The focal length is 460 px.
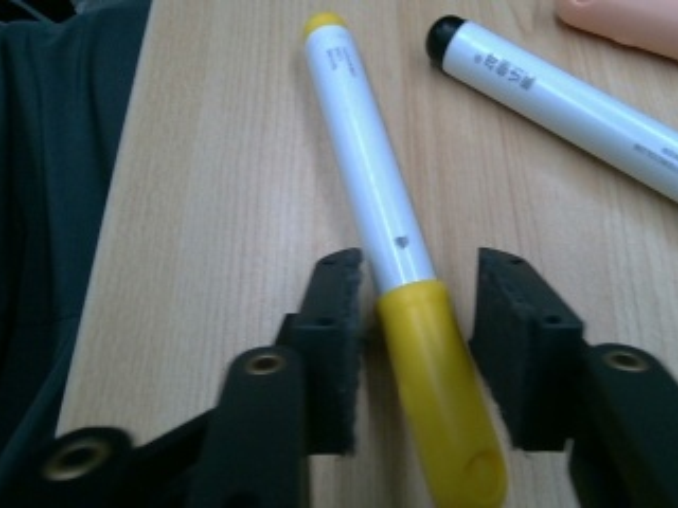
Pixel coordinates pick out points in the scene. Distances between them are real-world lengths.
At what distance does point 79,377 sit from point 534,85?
0.136 meters

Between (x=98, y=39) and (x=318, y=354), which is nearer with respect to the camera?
(x=318, y=354)

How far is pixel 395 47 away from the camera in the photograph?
146 mm

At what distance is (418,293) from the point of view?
0.089m

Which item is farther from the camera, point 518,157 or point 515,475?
point 518,157

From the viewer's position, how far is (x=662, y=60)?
0.136m

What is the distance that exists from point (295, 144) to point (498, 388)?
89 mm

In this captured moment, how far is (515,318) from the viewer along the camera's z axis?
2.74 inches

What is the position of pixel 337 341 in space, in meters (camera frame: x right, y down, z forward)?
(0.000, 0.013, 0.069)

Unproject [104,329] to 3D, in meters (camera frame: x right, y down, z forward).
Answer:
(-0.057, 0.018, 0.118)

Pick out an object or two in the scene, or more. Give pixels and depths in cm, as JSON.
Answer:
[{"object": "yellow-capped white marker", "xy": [378, 200], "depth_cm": 10.1}, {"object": "black-capped marker", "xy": [611, 117], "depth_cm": 11.3}]

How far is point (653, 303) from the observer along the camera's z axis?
0.352ft

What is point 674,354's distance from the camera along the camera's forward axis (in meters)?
0.102

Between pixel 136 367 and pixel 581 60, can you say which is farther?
pixel 581 60

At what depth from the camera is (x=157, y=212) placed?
12.9 centimetres

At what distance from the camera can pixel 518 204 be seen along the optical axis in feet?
0.397

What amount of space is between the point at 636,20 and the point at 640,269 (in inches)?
3.02
